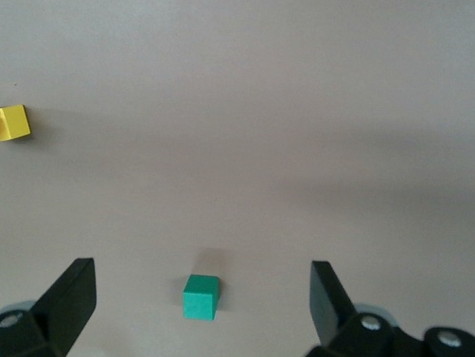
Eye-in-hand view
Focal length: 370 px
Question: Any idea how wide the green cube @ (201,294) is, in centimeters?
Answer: 5 cm

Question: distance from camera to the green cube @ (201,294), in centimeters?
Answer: 58 cm

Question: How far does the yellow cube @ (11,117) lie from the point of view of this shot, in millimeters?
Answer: 569 mm

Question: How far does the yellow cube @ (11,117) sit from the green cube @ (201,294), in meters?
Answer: 0.41 m

